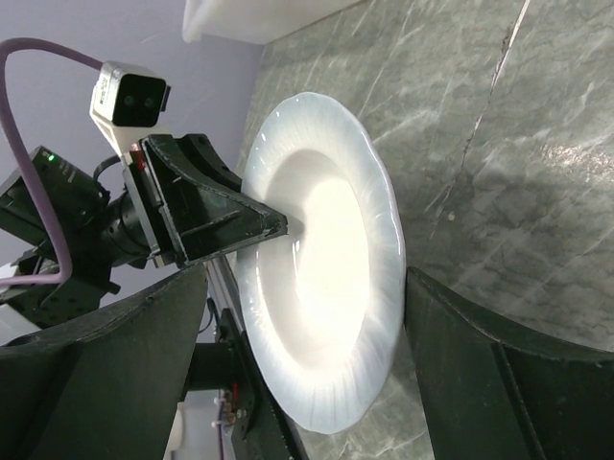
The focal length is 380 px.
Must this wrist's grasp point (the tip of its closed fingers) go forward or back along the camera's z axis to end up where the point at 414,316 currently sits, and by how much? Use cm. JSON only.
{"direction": "back", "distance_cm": 2.2}

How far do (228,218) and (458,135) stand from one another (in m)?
0.16

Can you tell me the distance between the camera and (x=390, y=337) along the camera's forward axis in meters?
0.14

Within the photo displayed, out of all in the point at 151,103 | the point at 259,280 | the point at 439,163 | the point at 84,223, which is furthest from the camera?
the point at 84,223

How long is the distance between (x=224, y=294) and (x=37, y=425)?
594mm

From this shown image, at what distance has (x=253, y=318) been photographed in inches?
10.48

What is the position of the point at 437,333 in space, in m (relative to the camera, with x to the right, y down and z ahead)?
(0.034, 0.029, 0.102)

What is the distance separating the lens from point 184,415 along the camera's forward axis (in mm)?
688

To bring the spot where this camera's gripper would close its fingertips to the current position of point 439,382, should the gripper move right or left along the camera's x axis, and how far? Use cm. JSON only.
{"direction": "right", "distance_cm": 3.9}

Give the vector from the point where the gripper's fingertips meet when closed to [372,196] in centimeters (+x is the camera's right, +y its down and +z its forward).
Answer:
(2.8, -3.1, 0.1)

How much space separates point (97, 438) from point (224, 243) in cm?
19.9

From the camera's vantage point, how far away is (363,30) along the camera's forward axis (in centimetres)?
34.7

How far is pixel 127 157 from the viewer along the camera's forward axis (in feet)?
0.89

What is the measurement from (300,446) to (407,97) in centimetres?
32.6

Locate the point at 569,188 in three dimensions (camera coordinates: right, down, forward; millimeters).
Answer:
(115, -18, 169)

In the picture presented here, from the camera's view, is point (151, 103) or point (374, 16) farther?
point (374, 16)

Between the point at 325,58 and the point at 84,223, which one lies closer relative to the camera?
the point at 84,223

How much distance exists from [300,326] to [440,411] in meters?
0.15

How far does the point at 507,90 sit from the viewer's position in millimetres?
203

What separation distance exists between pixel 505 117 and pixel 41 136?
664mm

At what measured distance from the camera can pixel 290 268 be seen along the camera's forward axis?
0.27 metres

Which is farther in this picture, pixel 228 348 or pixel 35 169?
pixel 228 348

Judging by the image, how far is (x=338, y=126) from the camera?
0.562 feet

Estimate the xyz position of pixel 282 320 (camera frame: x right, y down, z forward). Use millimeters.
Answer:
(-21, 61, 250)

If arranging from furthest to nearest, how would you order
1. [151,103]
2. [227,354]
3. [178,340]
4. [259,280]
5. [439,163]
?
[227,354]
[151,103]
[259,280]
[439,163]
[178,340]

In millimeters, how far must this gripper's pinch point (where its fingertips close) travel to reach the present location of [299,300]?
110

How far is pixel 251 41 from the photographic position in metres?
0.59
